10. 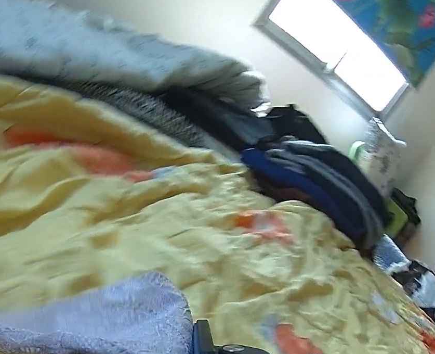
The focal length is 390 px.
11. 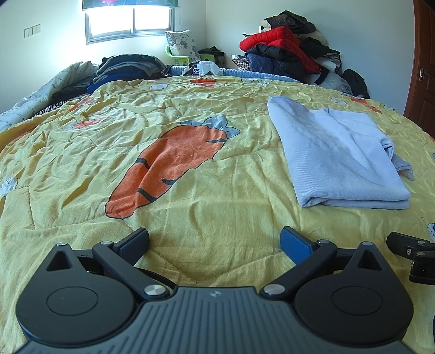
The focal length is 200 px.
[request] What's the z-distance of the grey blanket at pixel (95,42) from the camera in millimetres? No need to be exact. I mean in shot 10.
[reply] 761
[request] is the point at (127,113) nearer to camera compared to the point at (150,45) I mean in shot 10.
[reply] yep
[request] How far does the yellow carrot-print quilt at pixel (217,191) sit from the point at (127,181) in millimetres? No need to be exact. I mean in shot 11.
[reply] 90
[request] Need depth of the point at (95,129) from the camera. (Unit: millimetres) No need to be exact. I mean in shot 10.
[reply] 418
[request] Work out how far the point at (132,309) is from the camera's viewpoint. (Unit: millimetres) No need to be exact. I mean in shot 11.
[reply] 48
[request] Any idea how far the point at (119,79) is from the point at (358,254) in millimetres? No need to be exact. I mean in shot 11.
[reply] 813
